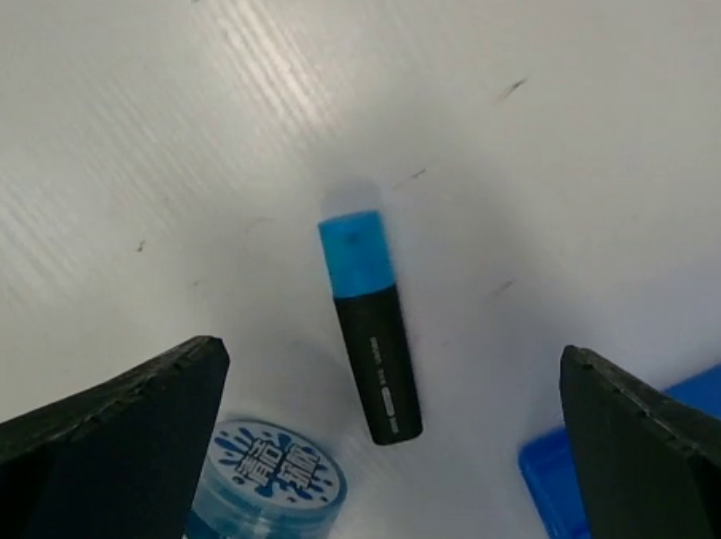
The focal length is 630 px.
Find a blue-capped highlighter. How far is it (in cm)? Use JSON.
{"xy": [370, 331], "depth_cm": 27.0}
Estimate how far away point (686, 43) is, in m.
0.271
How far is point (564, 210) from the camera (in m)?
0.282
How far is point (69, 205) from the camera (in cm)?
26.0
